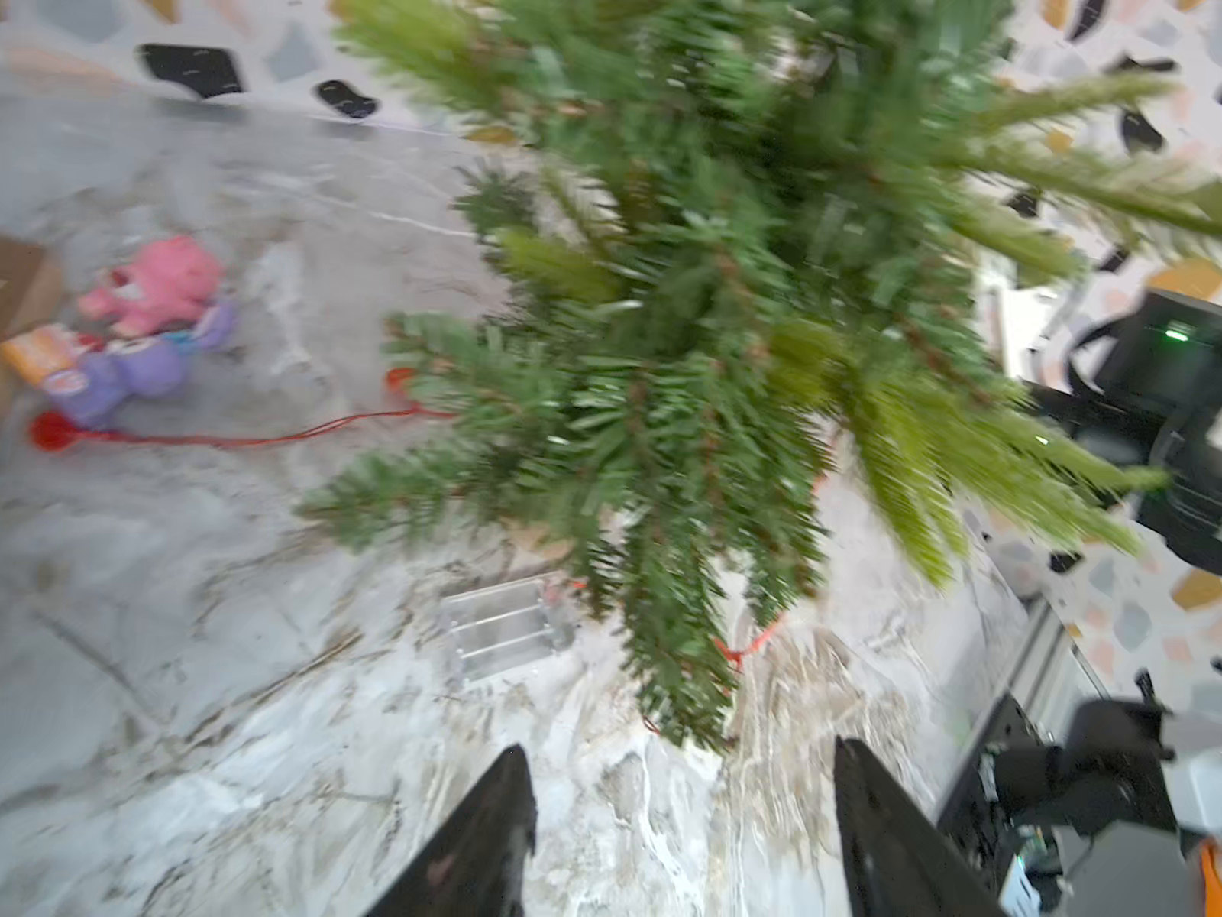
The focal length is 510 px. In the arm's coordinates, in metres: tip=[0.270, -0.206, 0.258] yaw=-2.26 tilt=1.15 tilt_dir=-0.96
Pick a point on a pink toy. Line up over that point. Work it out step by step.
Pink toy: pixel (154, 291)
Spot straight below the gripper: (451, 828)
Error right in the image ~ -0.216 m
Error up in the image ~ 0.228 m
Image right, in the arm's axes = (cos(yaw), sin(yaw)) = (cos(-2.26), sin(-2.26)) = (-0.636, -0.772)
Image up, in the arm's axes = (-sin(yaw), cos(yaw)) = (0.772, -0.636)
Move = error right * image right + error up * image up = -0.216 * (-0.636, -0.772) + 0.228 * (0.772, -0.636) = (0.313, 0.022) m
Target = tip + move = (0.270, -0.206) + (0.313, 0.022) = (0.583, -0.184) m
Distance to move = sqrt(0.313**2 + 0.022**2) = 0.314 m
Lined up before moving (within 0.02 m)? 0.314 >= 0.02, so no
